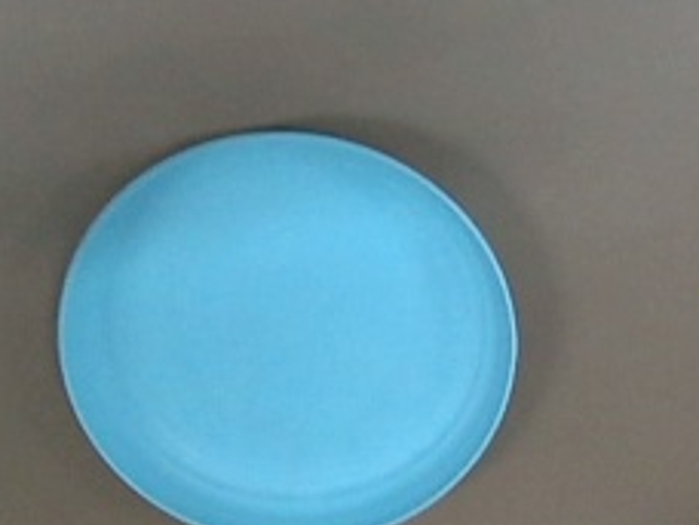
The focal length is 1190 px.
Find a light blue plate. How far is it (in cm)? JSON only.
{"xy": [283, 317], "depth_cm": 53.2}
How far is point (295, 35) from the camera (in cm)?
49.6
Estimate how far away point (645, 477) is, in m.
0.555
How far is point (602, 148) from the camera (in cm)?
50.8
